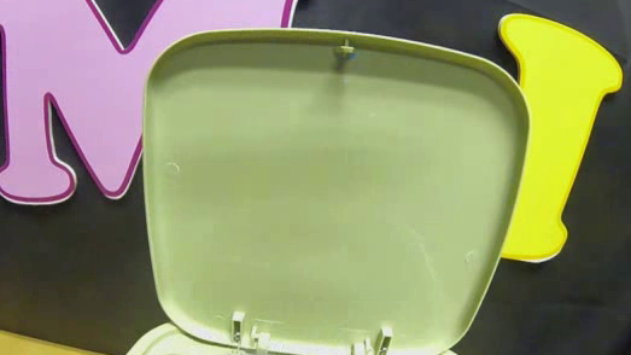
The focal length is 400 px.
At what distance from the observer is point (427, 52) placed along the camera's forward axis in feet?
0.554

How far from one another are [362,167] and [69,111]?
0.304m

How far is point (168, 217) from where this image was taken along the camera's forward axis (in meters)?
0.186

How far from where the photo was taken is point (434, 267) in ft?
0.631

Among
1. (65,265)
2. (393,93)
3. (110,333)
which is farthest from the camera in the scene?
(110,333)

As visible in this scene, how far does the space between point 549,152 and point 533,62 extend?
10.5cm

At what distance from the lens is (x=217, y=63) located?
0.173 m

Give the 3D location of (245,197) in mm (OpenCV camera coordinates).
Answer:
(-33, 11, 186)

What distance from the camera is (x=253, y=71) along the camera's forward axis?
174mm

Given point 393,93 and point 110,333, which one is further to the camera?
point 110,333

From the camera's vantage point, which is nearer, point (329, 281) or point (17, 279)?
point (329, 281)

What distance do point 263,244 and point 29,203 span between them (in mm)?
336

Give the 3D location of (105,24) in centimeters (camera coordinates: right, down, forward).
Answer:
(-18.2, -17.7, 30.4)

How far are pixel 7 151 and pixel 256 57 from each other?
34.3 cm

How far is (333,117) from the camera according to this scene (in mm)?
179

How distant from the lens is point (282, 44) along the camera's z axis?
0.171 metres

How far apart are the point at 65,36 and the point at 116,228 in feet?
0.790

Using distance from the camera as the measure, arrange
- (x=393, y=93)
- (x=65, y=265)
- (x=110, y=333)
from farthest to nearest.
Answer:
(x=110, y=333) > (x=65, y=265) > (x=393, y=93)

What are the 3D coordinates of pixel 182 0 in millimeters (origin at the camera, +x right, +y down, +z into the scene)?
(-106, -189, 306)

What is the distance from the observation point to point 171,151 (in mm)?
181

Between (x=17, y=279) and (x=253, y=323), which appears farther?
(x=17, y=279)

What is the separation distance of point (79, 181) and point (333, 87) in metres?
0.308

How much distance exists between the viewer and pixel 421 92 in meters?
0.176
